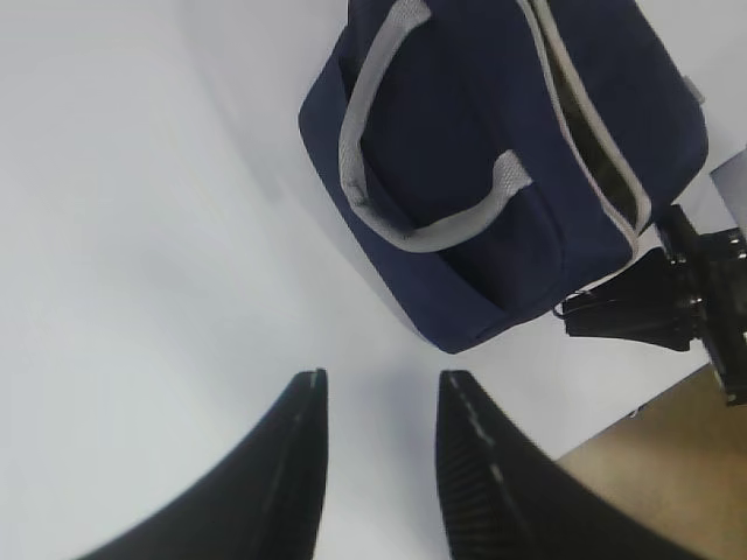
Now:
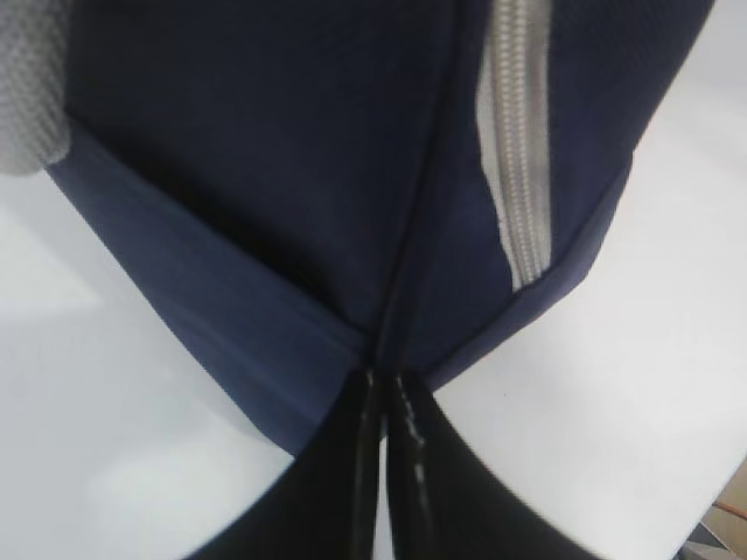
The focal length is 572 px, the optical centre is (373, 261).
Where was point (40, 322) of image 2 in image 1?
[278, 262]
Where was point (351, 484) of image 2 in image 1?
on the gripper
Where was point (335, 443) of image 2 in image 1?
on the gripper
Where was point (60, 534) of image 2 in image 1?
[273, 368]
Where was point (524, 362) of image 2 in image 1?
[515, 349]
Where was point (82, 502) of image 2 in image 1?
[286, 356]
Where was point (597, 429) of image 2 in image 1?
[542, 392]
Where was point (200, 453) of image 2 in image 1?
[345, 348]
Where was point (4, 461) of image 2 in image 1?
[252, 326]
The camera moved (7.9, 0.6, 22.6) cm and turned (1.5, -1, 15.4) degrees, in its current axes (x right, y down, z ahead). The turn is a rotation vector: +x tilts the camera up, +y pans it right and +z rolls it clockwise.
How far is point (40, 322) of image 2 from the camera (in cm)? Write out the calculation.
Match in image 1: (278, 262)
Lens distortion: small
Corrected for the turn = (278, 262) rotated by (-1.5, 1, -15.4) degrees = (294, 301)
Parallax in x = 294 - 40 = 254 px
Pixels from centre = 294 - 373 = -79 px
Depth = (focal length · move right - pixels from centre · move ahead) / parallax = (572 · 7.9 - (-79) · 22.6) / 254 = (4518.8 - (-1785.4)) / 254 = 6304.2 / 254 = 24.8 cm
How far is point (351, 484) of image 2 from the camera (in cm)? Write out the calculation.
Match in image 1: it moves with the camera, so can't triangulate
Depth ≈ 7.6 cm
